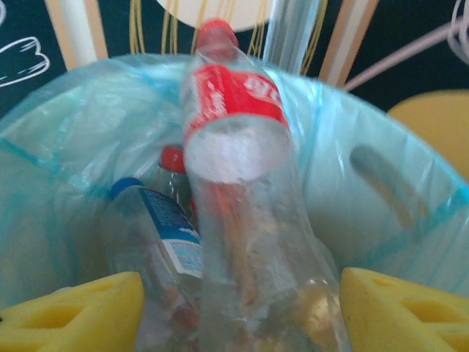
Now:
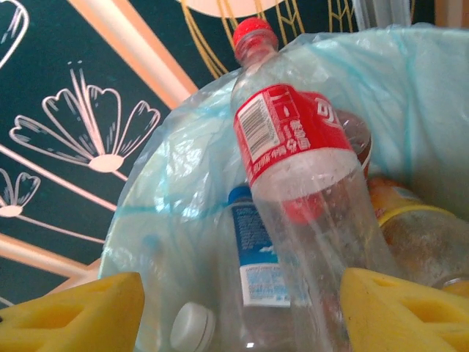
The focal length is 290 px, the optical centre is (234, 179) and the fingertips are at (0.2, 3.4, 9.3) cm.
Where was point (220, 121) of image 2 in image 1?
[156, 93]
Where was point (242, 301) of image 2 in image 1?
[174, 268]
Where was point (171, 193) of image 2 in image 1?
[68, 148]
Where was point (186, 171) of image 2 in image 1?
[99, 128]
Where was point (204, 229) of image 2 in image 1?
[83, 210]
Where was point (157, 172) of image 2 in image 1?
[59, 117]
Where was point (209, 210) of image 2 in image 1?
[97, 189]
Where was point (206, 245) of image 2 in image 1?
[79, 228]
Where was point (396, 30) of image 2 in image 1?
[319, 84]
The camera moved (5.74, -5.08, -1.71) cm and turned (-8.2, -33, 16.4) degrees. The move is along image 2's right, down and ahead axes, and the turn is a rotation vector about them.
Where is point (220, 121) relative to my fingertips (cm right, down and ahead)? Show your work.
Same point in image 1: (156, 93)
Lens distortion: small
Without the rotation = (156, 93) rotated by (8.2, 33, -16.4) degrees = (297, 49)
Shift in x = 297 − 220 = 77 px
Pixels from centre = 297 − 234 = 63 px
Depth = (focal length × move right − pixels from centre × move ahead) / shift = (290 × 5.74 − 63 × (-1.71)) / 77 = (1664.6 − (-107.73)) / 77 = 1772.33 / 77 = 23.0 cm
Right of the camera = (x − centre x) × depth / focal length = (220 − 234) × 23.0 / 290 = -1.1 cm
Down from the camera = (y − centre y) × depth / focal length = (121 − 179) × 23.0 / 290 = -4.6 cm
Offset = (right, down, depth) − fingertips = (-1.1, -4.6, 23.0) − (0.2, 3.4, 9.3) = (-1.3, -8.0, 13.7) cm
Between the fingers? no
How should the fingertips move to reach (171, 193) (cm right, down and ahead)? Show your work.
Same point in image 1: (68, 148)
Lens distortion: small
Without the rotation = (68, 148) rotated by (8.2, 33, -16.4) degrees = (240, 132)
Shift in x = 240 − 171 = 69 px
Pixels from centre = 240 − 234 = 6 px
Depth = (focal length × move right − pixels from centre × move ahead) / shift = (290 × 5.74 − 6 × (-1.71)) / 69 = (1664.6 − (-10.26)) / 69 = 1674.86 / 69 = 24.3 cm
Right of the camera = (x − centre x) × depth / focal length = (171 − 234) × 24.3 / 290 = -5.3 cm
Down from the camera = (y − centre y) × depth / focal length = (193 − 179) × 24.3 / 290 = 1.2 cm
Offset = (right, down, depth) − fingertips = (-5.3, 1.2, 24.3) − (0.2, 3.4, 9.3) = (-5.5, -2.2, 15.0) cm
Between the fingers? no
